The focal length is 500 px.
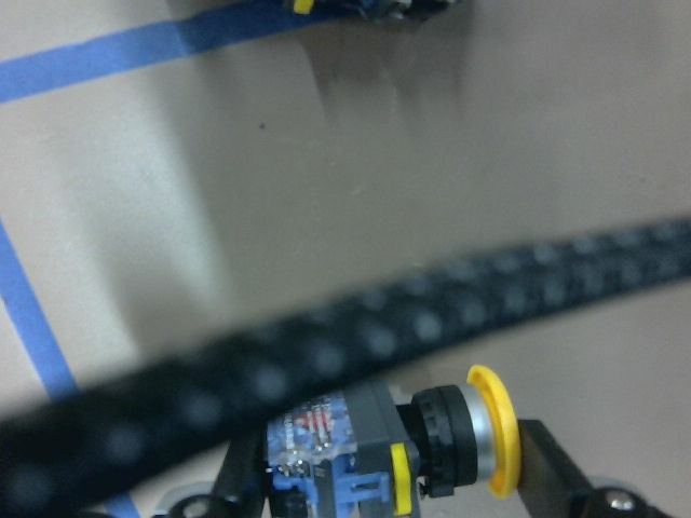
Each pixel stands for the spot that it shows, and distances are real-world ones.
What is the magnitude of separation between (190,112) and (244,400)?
0.08m

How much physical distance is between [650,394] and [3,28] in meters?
0.24

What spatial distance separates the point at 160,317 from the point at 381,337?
0.07m

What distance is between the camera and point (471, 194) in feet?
0.52

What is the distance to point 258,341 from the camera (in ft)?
0.50

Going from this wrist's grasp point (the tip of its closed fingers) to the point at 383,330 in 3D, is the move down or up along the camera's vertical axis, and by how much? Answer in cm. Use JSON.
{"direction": "up", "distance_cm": 3.5}

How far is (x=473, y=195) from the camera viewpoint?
0.516ft

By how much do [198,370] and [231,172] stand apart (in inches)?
2.31

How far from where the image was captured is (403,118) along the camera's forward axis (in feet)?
0.48

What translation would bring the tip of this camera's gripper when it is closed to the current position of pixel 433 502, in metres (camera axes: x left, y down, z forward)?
(-0.020, 0.034, 0.029)

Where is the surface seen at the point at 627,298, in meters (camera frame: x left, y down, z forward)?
(-0.098, 0.013, 0.175)

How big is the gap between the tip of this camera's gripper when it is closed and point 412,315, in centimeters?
4.1

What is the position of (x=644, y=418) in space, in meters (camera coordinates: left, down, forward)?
(-0.113, 0.060, 0.190)

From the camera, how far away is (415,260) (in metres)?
0.16

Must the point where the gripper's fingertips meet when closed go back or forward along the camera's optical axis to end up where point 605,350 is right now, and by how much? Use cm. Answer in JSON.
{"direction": "forward", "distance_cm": 1.9}

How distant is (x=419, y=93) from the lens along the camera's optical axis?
0.15 m

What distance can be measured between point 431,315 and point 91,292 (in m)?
0.11

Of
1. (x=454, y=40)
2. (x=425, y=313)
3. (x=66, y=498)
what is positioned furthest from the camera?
(x=425, y=313)

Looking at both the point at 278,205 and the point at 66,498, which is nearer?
the point at 66,498

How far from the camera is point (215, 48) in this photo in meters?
0.14

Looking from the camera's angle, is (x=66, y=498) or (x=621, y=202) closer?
(x=66, y=498)

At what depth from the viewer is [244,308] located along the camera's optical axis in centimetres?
15.8

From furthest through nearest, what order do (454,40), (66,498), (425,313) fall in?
1. (425,313)
2. (454,40)
3. (66,498)

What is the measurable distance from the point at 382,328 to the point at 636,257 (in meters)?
0.09

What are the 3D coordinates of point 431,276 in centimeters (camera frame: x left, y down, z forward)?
(-2.7, 0.5, 16.3)

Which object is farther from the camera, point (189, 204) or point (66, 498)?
point (189, 204)

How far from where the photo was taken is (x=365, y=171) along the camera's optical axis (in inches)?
5.94
